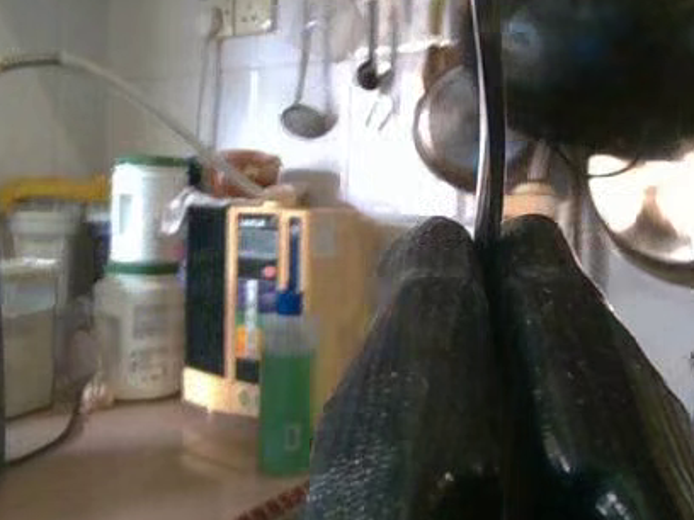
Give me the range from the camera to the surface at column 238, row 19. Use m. 1.11m
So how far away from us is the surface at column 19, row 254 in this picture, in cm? 113cm
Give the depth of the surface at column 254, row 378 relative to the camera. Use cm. 88cm
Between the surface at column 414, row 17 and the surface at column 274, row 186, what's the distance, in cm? 31cm
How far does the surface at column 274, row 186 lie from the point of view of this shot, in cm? 99cm
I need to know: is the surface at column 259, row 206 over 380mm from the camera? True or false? True
